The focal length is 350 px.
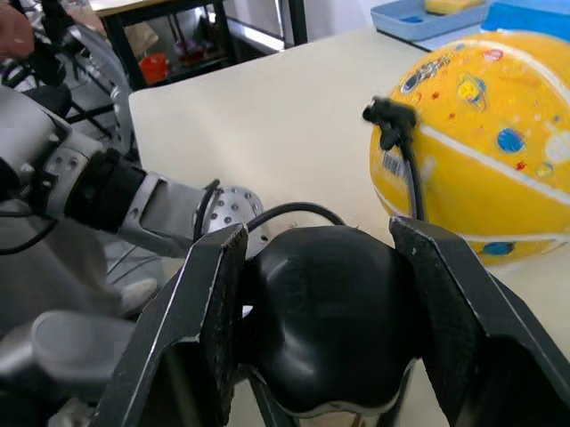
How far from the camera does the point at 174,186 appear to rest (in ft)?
0.924

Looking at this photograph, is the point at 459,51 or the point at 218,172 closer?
the point at 459,51

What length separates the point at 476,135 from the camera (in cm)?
20.4

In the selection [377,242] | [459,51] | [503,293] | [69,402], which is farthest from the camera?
[69,402]

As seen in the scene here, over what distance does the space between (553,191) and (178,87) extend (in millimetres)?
673

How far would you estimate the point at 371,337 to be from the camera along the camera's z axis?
7.0 cm

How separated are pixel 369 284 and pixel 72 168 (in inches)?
9.66

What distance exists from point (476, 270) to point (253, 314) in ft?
0.158

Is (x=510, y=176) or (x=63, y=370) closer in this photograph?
(x=510, y=176)

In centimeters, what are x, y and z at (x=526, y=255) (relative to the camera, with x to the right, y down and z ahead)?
(16.8, 3.1, 23.8)

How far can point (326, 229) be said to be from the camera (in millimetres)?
92

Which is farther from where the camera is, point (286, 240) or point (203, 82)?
point (203, 82)

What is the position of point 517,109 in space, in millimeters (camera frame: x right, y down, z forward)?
(133, -58, 196)

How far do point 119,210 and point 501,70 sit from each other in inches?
10.74

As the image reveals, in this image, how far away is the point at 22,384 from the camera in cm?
32.5

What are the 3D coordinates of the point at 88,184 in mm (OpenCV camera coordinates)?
(-143, -20, 251)

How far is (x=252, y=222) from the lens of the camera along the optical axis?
219 millimetres

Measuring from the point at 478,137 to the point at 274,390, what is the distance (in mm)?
195

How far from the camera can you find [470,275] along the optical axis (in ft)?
0.216

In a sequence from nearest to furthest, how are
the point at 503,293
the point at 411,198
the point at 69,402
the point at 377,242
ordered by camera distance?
1. the point at 503,293
2. the point at 377,242
3. the point at 411,198
4. the point at 69,402

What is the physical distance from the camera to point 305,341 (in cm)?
7.0

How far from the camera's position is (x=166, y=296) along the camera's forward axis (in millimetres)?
66

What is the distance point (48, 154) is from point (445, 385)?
28.0 centimetres
